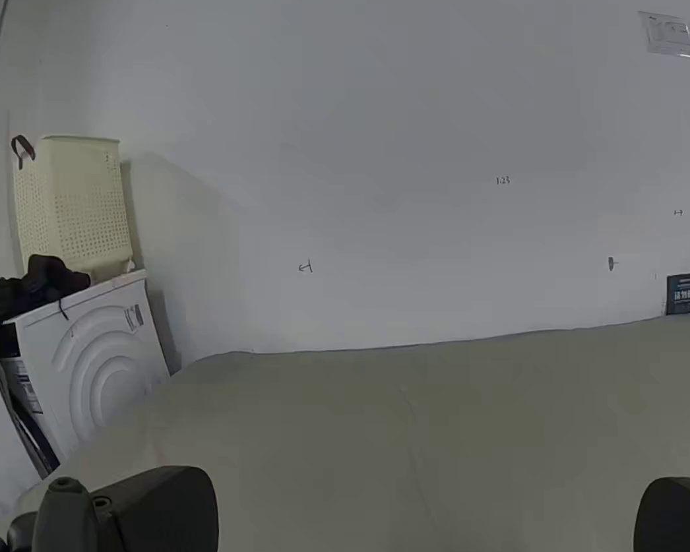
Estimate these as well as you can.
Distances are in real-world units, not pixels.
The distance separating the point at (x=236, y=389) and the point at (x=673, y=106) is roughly 62.6 inches.
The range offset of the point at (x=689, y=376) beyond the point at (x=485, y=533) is 6.4 inches.
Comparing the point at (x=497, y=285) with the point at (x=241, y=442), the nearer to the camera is the point at (x=241, y=442).
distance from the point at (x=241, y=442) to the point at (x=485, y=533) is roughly 20.0 inches
